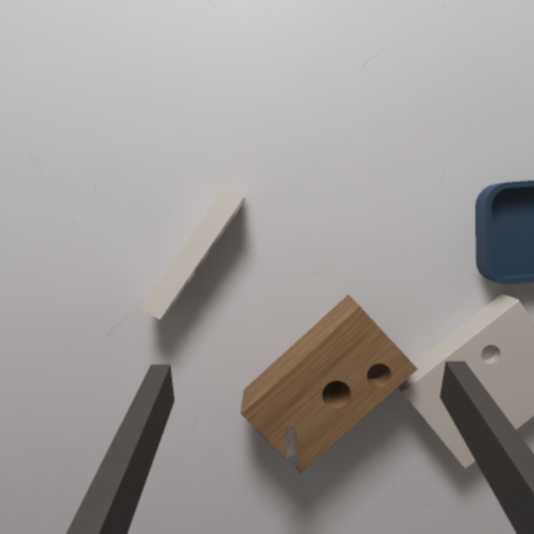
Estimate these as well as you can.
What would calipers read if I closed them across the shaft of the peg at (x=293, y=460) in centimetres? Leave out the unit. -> 0.6
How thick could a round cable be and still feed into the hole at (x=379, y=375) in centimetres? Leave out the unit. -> 1.3
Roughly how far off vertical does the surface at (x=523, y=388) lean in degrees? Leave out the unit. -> 90
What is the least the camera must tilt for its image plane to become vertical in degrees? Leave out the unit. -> 83
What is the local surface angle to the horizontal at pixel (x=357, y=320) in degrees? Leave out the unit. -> 0
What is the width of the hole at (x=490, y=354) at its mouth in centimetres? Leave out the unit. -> 1.1
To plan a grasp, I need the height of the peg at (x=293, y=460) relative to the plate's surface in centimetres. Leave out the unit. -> 2.5
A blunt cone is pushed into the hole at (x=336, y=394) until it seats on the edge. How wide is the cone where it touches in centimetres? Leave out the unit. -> 1.5
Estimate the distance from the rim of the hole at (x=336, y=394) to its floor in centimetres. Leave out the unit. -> 2.0
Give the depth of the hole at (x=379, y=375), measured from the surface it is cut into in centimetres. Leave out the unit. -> 1.0
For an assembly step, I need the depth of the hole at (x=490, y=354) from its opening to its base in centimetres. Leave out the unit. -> 0.5
